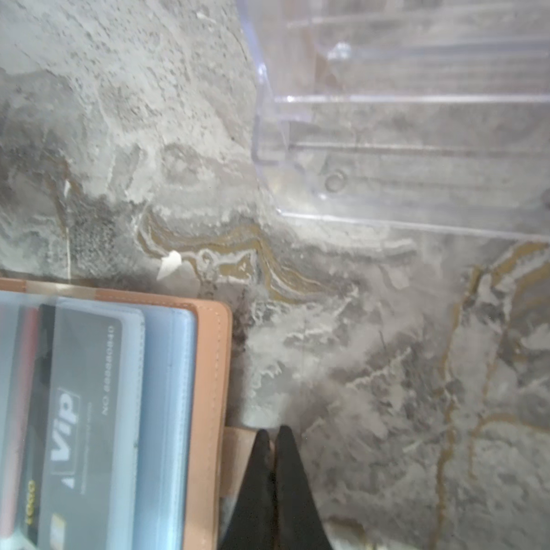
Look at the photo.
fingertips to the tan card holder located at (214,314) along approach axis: 2.7 centimeters
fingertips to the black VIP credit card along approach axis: 1.6 centimeters
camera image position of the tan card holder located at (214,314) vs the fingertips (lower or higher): Higher
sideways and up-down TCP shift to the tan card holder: Left: 2.2 centimeters, then up: 2.8 centimeters
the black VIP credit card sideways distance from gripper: Left: 7.4 centimeters
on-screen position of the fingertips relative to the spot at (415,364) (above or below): Below
